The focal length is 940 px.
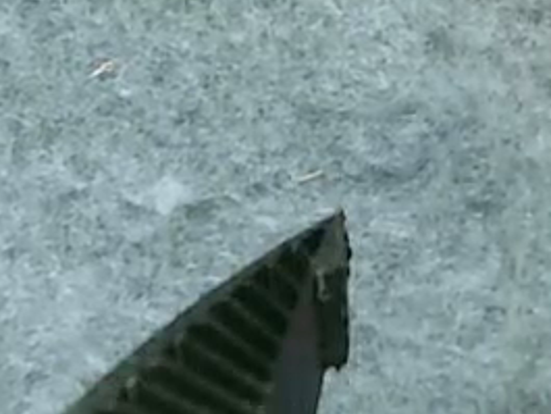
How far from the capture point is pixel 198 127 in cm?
16.2

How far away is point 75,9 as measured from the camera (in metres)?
0.17

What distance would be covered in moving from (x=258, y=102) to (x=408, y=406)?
0.06 meters

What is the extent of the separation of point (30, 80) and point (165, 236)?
37 millimetres

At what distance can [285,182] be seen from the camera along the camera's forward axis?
158 millimetres

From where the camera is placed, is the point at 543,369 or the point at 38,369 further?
the point at 38,369

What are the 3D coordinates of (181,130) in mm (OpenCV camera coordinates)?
(-16, -13, 163)

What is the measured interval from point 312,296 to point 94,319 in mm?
61

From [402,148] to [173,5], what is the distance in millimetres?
47

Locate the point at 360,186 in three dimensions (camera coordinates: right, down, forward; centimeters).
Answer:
(1.4, -0.3, 15.5)

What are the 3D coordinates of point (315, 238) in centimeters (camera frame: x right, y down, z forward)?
(0.5, 0.4, 12.7)

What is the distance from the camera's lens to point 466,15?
0.15 metres

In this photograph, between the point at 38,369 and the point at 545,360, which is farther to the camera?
the point at 38,369

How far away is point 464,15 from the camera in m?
0.15

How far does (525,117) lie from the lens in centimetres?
14.8

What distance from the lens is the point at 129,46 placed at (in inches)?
6.47

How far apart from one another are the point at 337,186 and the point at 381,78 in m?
0.02

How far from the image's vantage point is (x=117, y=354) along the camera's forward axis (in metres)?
0.17

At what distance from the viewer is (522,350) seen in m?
0.15

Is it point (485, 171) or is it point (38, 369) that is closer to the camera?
point (485, 171)
